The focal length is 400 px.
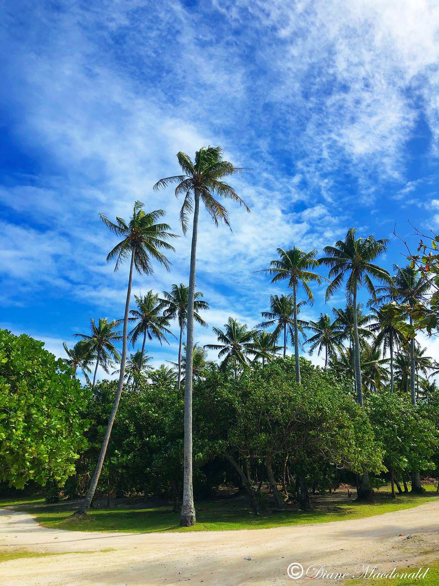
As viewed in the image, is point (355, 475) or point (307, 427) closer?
point (307, 427)

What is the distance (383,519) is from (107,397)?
2139 centimetres

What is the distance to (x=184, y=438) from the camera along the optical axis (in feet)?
62.3

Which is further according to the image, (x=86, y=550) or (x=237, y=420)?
(x=237, y=420)

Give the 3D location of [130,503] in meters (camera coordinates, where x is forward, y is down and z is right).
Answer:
(30.23, 15.94, -6.72)

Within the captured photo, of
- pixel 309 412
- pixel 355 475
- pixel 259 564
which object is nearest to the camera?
pixel 259 564

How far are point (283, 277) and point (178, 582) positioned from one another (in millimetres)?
23639

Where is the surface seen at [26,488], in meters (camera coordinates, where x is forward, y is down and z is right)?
(41.41, 20.26, -20.03)

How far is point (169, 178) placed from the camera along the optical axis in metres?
21.2

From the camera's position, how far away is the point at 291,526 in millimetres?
17156

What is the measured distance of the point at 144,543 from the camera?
13727mm

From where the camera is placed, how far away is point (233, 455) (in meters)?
23.8

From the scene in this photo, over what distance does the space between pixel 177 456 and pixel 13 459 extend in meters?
12.0

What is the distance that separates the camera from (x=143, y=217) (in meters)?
25.7

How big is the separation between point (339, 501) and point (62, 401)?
21.4 m

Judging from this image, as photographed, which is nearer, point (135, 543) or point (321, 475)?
point (135, 543)

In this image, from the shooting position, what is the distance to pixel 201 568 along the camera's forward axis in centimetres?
976

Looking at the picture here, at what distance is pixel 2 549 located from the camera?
42.9 ft

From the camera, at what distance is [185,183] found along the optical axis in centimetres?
2116

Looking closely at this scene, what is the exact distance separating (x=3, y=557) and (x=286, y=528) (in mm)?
10367

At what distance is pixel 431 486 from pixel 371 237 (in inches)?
955

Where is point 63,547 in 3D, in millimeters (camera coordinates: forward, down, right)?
(13406, 8556, -5241)

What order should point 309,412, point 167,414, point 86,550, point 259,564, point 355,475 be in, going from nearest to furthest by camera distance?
point 259,564
point 86,550
point 309,412
point 167,414
point 355,475
